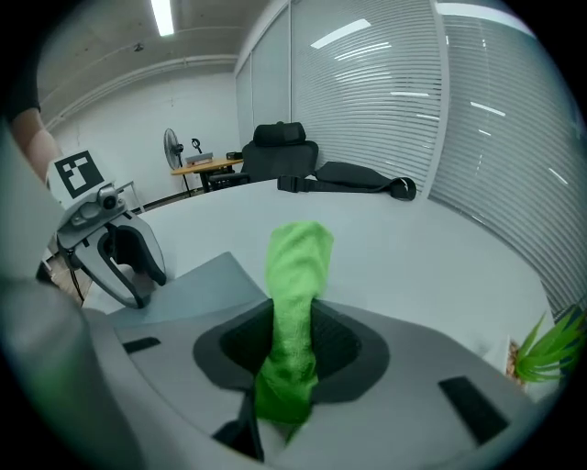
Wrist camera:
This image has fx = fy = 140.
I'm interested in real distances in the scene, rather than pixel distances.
The distance separating the point at <215, 307> and the point at <303, 206> is roughly 270 mm.
Of the point at <212, 293> and the point at <391, 246>, the camera is farther from the point at <391, 246>.
The point at <303, 206> lies at roughly 326 mm from the camera.
Measured in 3D, the distance from the point at <391, 246> to the point at <415, 230> is 106 mm.
The point at <415, 230> sits 236 mm from the camera.
